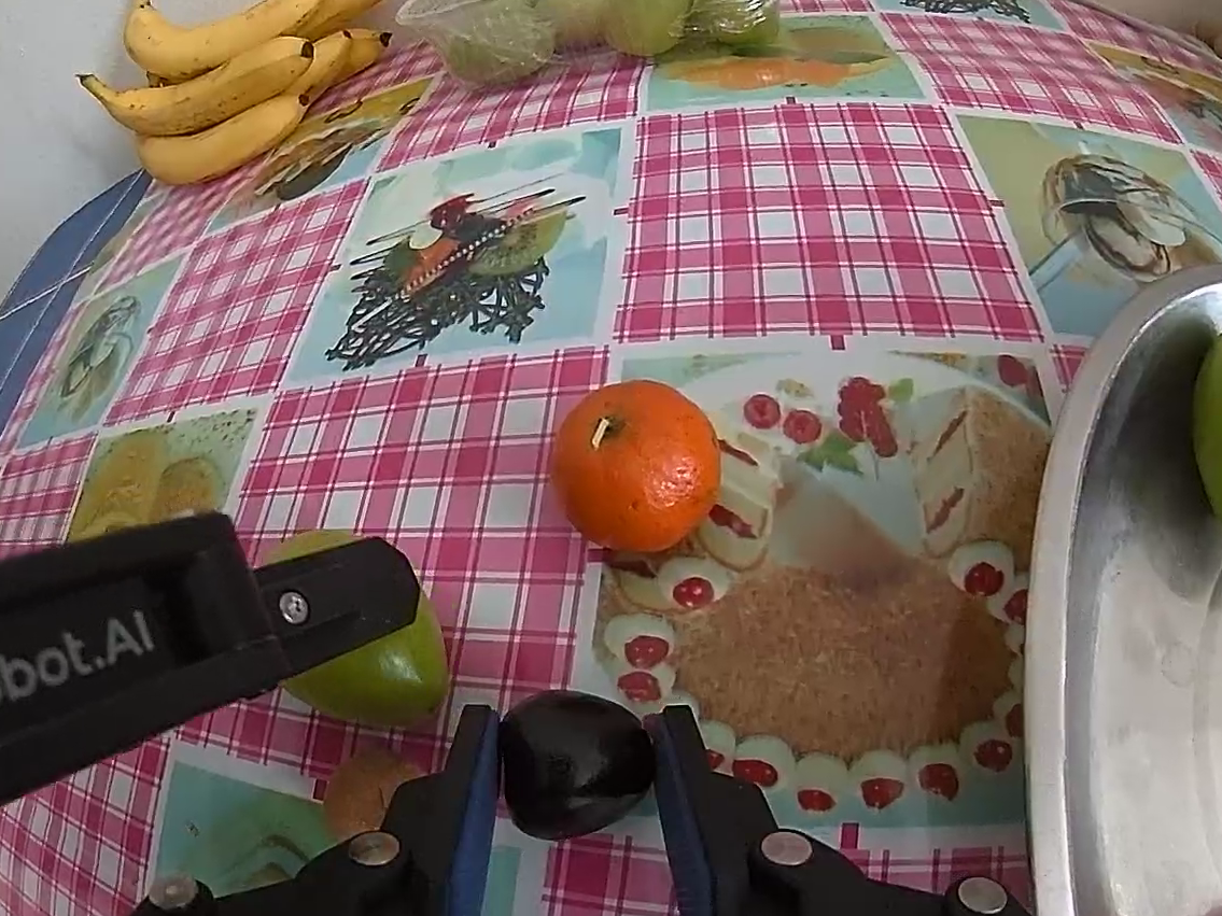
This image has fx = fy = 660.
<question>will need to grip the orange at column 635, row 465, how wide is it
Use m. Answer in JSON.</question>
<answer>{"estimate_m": 0.035}</answer>
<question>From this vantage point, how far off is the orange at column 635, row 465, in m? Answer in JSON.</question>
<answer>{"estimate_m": 0.126}</answer>
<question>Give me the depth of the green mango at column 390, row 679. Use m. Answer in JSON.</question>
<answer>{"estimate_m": 0.127}</answer>
